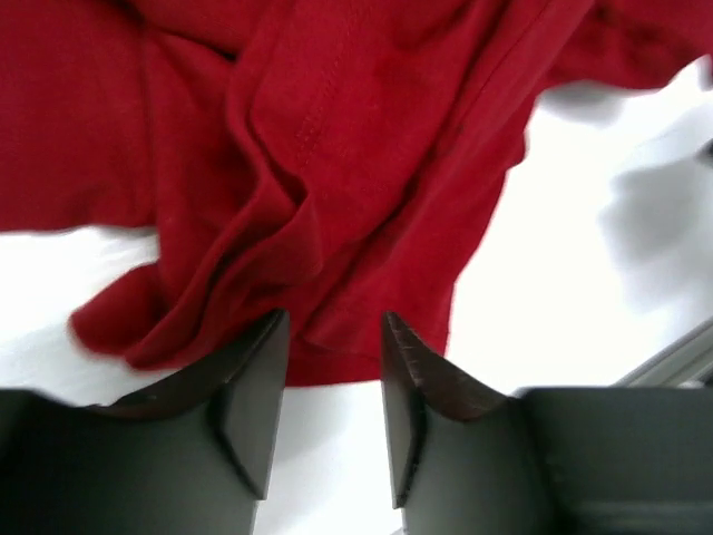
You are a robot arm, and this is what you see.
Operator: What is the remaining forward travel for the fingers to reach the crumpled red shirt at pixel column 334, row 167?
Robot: Looks like 3.6 cm.
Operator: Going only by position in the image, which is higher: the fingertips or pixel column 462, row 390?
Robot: In the image, the fingertips appear higher than pixel column 462, row 390.
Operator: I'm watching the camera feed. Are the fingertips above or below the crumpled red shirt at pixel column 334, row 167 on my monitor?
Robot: In the image, the fingertips are below the crumpled red shirt at pixel column 334, row 167.
